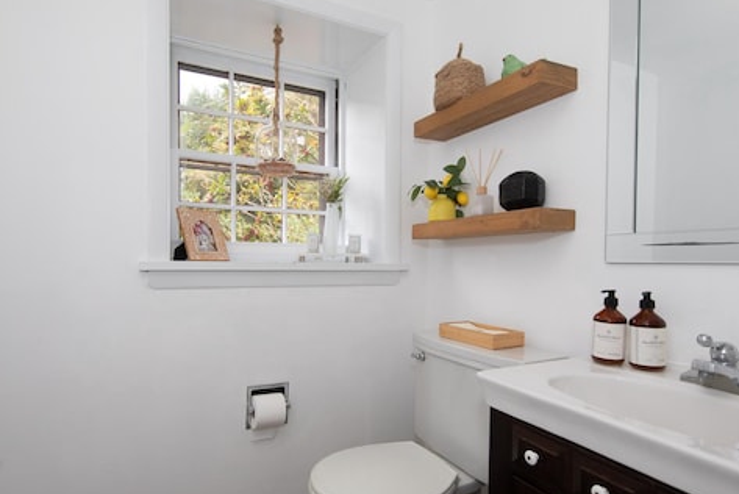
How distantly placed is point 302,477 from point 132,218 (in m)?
1.21

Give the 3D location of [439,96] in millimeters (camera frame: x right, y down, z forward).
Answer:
(277, -597, 1737)

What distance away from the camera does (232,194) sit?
191cm

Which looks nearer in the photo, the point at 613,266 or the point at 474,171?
the point at 613,266

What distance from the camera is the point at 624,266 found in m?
1.26

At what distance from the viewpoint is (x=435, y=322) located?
198 centimetres

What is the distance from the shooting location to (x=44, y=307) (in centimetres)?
129

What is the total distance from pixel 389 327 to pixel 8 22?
1711 millimetres

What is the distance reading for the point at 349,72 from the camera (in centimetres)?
221

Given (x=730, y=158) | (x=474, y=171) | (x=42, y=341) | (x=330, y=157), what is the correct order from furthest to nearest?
1. (x=330, y=157)
2. (x=474, y=171)
3. (x=42, y=341)
4. (x=730, y=158)

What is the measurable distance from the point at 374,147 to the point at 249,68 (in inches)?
27.7

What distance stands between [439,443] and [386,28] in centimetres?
174

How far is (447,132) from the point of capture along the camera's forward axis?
1855 millimetres

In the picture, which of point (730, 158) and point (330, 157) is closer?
point (730, 158)

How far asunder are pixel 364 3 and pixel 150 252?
138 centimetres

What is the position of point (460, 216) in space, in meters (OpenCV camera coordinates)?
(0.38, -0.12, 1.83)

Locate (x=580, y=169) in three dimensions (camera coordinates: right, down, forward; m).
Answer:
(0.67, -0.24, 1.39)

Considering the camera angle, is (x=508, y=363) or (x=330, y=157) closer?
(x=508, y=363)

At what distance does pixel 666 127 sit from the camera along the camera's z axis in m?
1.20

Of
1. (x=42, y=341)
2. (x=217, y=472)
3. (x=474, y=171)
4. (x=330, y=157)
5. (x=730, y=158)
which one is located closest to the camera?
(x=730, y=158)

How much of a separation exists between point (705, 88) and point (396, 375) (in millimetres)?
1451

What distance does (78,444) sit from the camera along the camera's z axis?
132cm

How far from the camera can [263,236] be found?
1.99 meters
